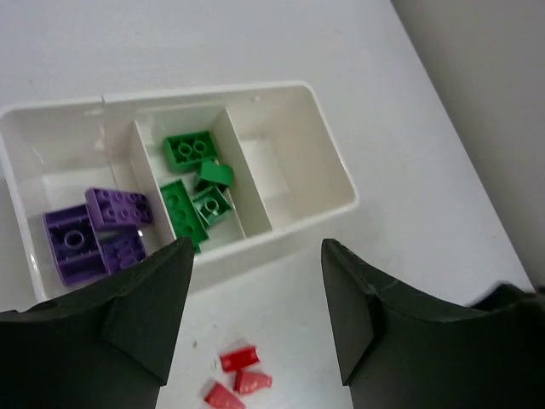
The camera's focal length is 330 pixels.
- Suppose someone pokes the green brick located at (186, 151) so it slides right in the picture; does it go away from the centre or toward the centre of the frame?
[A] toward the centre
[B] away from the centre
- A
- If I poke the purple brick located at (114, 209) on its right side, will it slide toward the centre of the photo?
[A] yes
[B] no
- B
